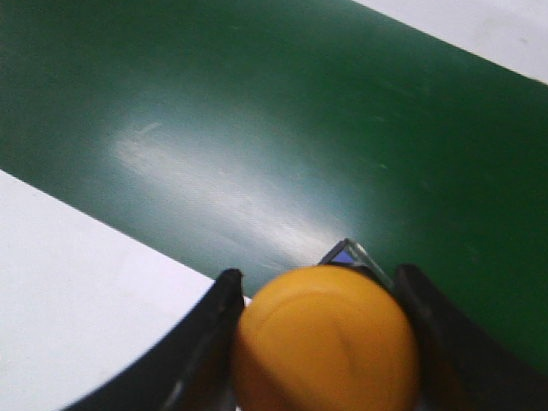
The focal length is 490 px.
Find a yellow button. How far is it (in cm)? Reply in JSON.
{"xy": [329, 346], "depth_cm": 9.3}
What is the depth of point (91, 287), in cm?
28.9
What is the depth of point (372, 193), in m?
0.22
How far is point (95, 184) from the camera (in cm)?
22.8
